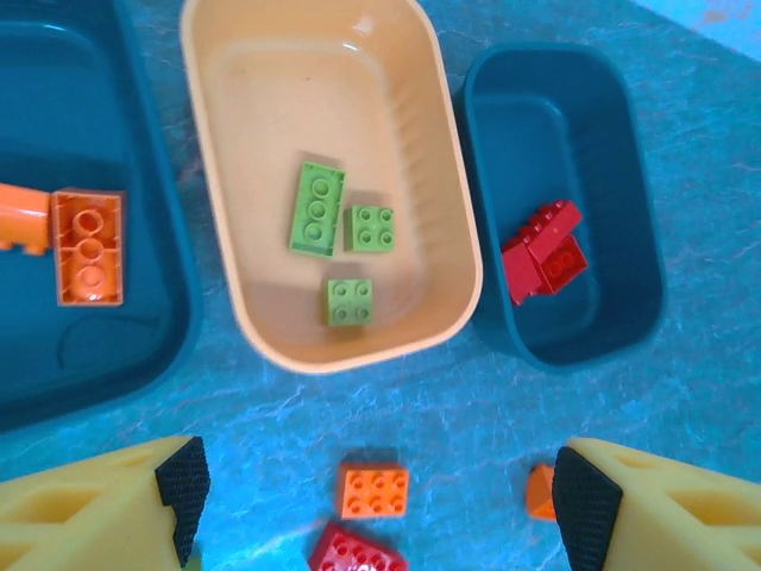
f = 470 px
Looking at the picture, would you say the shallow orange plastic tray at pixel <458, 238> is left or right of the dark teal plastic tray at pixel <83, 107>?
Right.
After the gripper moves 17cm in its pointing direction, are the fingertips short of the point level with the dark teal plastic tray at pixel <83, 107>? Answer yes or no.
Yes.
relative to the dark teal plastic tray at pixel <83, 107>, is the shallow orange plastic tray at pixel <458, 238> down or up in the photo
Down.
